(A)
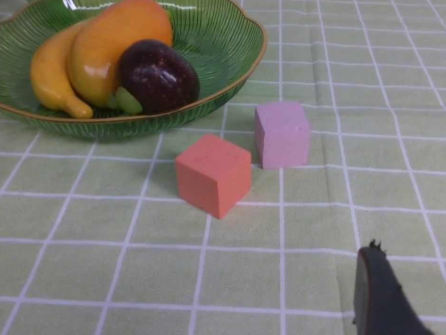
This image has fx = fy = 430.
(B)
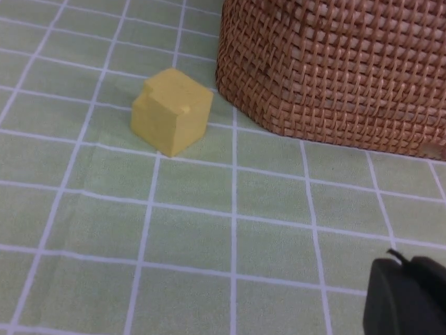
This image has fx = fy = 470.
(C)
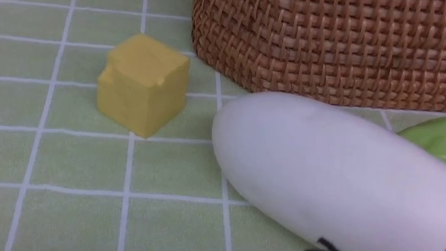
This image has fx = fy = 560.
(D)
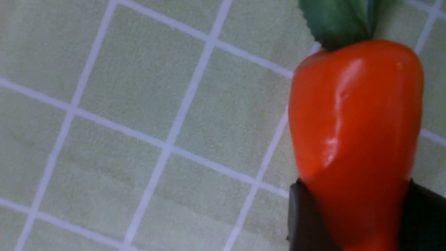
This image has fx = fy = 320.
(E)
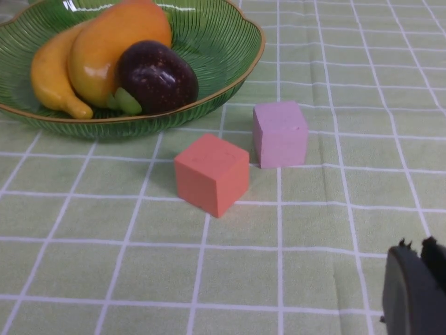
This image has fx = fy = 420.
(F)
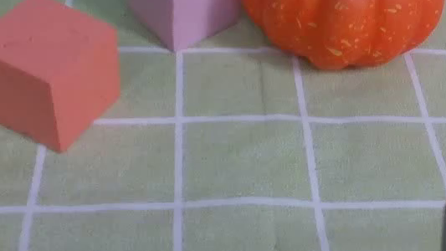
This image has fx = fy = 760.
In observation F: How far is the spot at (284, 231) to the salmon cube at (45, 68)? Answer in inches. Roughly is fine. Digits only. 4
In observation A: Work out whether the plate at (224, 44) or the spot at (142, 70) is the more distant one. plate at (224, 44)
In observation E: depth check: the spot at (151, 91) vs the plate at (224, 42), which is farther plate at (224, 42)
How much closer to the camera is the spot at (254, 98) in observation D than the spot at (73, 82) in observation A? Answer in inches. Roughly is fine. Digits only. 9
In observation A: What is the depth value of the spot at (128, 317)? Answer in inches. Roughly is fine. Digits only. 9
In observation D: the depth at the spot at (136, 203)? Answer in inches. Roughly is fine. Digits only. 5
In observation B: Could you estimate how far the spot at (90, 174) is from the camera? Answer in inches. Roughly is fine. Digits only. 10
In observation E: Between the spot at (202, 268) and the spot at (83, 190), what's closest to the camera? spot at (202, 268)
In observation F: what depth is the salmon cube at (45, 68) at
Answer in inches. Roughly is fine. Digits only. 10
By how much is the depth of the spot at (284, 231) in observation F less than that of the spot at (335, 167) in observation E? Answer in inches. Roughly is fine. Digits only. 2
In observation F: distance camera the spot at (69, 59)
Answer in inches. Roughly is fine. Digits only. 10
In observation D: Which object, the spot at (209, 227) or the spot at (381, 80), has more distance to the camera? spot at (209, 227)
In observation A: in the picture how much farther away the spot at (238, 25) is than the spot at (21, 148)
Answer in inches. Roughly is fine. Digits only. 3
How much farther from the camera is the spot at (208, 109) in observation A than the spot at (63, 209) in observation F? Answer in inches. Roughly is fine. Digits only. 3
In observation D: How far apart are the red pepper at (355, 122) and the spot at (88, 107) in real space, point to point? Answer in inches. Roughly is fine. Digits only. 4
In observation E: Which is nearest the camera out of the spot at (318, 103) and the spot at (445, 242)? spot at (445, 242)
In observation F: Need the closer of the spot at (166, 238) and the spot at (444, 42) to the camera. spot at (166, 238)
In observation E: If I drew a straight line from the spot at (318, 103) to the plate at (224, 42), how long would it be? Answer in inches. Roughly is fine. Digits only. 5
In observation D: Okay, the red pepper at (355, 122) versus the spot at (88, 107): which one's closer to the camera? red pepper at (355, 122)
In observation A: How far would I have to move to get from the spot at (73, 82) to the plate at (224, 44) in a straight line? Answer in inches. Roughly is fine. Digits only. 6
